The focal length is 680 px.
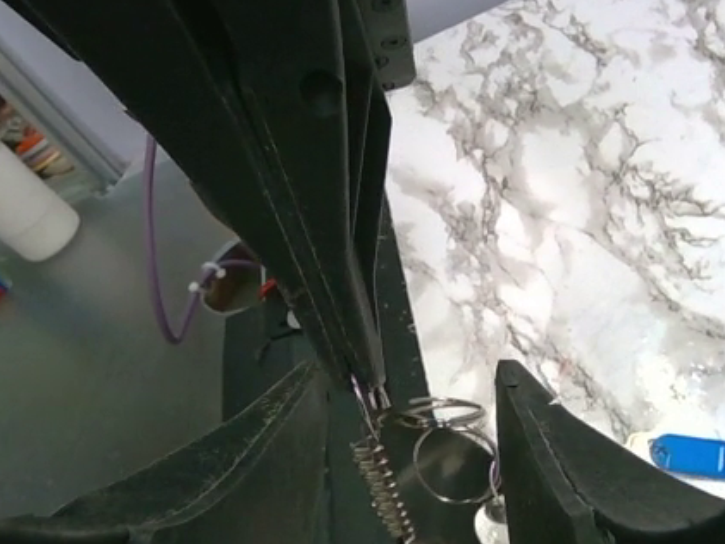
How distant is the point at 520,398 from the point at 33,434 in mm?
608

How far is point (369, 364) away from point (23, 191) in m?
0.705

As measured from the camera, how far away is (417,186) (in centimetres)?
60.5

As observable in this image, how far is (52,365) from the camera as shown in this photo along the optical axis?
672mm

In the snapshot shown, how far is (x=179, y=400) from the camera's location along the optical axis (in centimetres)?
56.4

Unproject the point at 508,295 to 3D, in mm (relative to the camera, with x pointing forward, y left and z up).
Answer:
(483, -107, -17)

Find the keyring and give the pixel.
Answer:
(417, 469)

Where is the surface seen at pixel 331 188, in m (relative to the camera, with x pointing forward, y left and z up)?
(0.141, 0.006, 0.017)

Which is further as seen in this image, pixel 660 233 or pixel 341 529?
pixel 660 233

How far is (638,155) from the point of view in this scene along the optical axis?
510 mm

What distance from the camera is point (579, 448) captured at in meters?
0.090

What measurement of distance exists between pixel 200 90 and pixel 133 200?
72.6 cm

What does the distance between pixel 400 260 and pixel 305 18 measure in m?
0.442

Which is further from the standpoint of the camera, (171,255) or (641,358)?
(171,255)

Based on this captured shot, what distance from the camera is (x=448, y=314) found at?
49.8 cm

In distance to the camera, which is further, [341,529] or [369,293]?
[341,529]

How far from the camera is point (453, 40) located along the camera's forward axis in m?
0.733

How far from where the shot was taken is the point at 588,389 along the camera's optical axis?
40.8 centimetres
